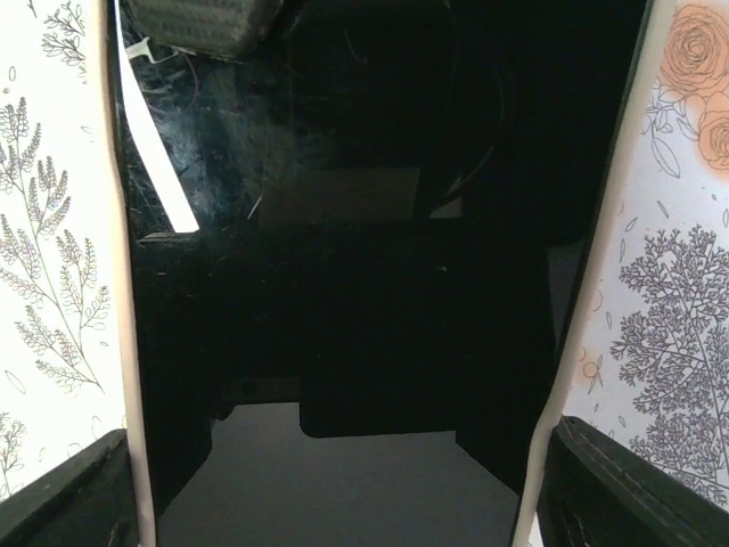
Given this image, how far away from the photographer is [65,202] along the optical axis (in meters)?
0.169

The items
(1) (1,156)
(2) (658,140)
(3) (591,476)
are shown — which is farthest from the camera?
(2) (658,140)

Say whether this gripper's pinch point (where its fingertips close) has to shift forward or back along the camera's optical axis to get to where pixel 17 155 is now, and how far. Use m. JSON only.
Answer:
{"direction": "forward", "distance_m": 0.070}

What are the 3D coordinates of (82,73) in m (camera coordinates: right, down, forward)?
(-0.102, -0.072, 0.169)

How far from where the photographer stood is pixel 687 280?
0.737 ft

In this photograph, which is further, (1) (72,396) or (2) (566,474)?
(1) (72,396)

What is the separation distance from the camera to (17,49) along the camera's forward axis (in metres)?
0.164

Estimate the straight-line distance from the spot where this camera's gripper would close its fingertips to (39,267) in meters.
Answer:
0.139

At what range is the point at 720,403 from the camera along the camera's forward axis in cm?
23.0

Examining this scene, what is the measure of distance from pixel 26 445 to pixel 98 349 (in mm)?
43

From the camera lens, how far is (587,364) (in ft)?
0.703

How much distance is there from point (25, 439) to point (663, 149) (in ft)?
0.926

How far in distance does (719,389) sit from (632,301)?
60mm

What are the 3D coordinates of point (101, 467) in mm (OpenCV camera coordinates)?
(-42, 31, 74)

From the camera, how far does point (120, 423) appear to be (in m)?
0.175

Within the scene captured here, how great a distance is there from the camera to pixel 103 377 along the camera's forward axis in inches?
6.82

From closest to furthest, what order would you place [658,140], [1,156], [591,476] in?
[591,476] < [1,156] < [658,140]

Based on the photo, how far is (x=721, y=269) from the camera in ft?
0.749

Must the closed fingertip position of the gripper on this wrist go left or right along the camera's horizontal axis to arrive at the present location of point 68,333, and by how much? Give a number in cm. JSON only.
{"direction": "left", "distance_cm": 10.3}

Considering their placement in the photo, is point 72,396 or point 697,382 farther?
point 697,382

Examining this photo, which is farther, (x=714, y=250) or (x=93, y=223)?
(x=714, y=250)

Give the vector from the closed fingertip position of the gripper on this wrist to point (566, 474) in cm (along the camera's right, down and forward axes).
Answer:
(3.8, -0.1, -1.1)

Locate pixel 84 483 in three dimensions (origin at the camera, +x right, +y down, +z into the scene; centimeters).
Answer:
(-4.4, 3.3, 7.4)

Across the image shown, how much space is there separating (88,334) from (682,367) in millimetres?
249

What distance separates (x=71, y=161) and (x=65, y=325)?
59mm

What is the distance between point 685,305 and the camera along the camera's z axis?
0.225 meters

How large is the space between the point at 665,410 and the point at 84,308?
24.6 cm
